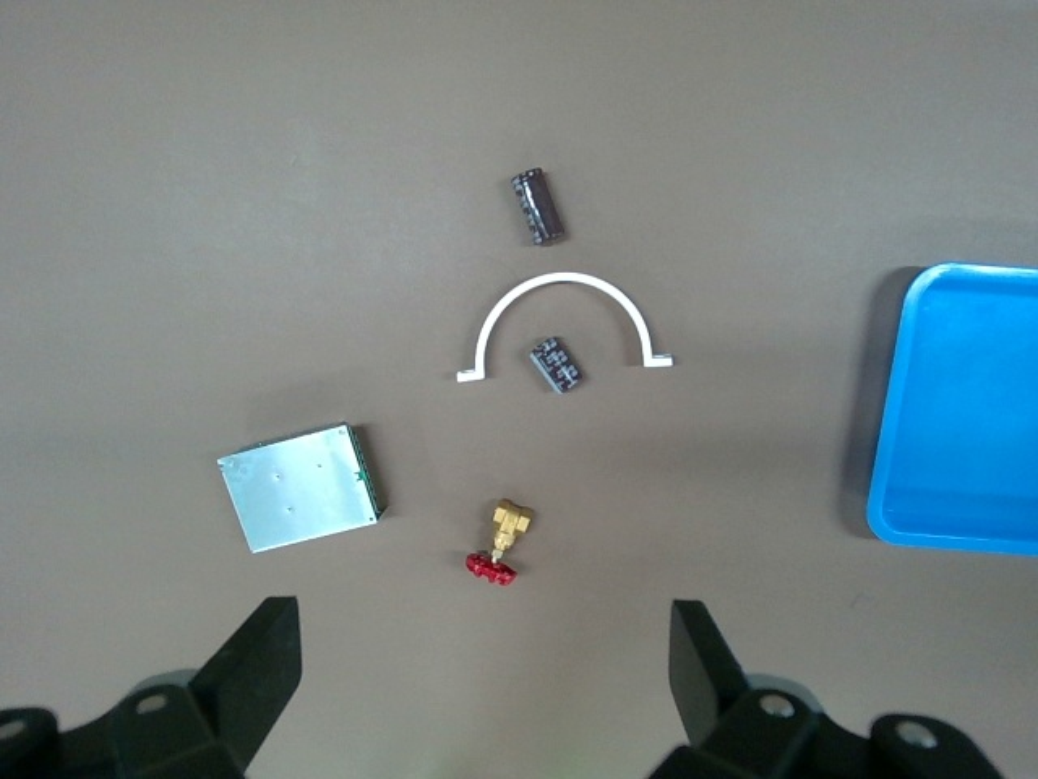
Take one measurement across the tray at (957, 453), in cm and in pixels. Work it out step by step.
Actual size ≈ 26.4 cm
Edges: (952, 263), (952, 547)
Apparent size = 547 − 263 = 284 px
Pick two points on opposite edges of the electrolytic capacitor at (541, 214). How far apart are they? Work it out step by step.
Actual size ≈ 6.3 cm
Edges: (525, 173), (551, 241)
Apparent size = √((551 − 525)² + (241 − 173)²) = 73 px
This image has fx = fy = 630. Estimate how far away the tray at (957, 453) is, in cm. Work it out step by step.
Distance = focal length × actual size ÷ apparent size = 630 × 26.4 ÷ 284 = 58.6 cm
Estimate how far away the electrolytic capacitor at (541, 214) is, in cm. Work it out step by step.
Distance = focal length × actual size ÷ apparent size = 630 × 6.3 ÷ 73 = 54.4 cm
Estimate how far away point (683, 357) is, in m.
0.59
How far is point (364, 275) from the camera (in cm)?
58.9
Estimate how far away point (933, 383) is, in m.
0.59
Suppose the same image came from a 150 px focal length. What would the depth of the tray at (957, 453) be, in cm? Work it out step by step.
Distance = focal length × actual size ÷ apparent size = 150 × 26.4 ÷ 284 = 13.9 cm
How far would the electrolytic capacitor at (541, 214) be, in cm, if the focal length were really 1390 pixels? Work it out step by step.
Distance = focal length × actual size ÷ apparent size = 1390 × 6.3 ÷ 73 = 120.0 cm
